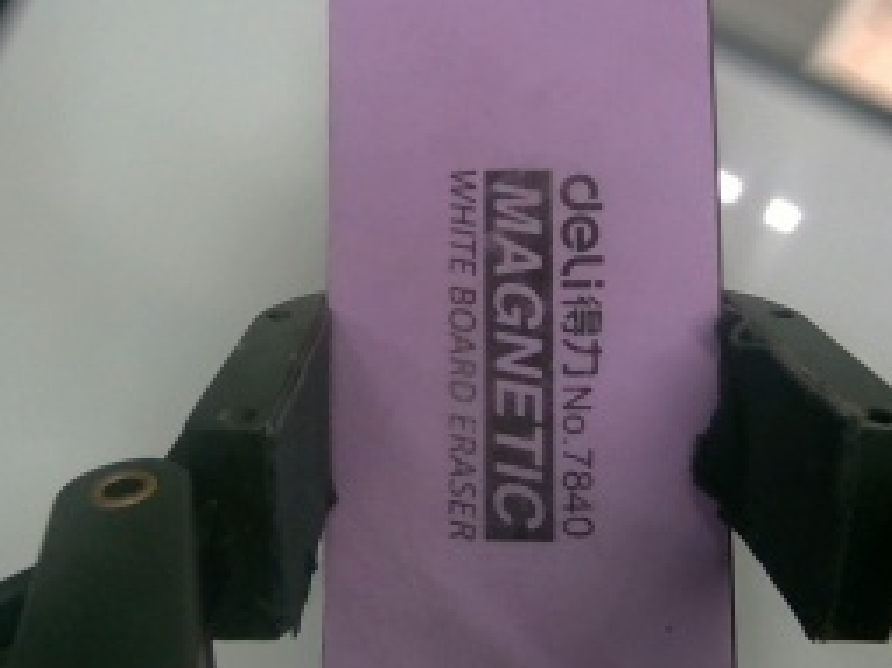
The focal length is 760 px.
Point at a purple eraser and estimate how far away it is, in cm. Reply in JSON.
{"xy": [529, 603], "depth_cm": 9.0}
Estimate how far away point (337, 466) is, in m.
0.091
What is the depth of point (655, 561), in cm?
9.0
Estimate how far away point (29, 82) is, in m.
0.167
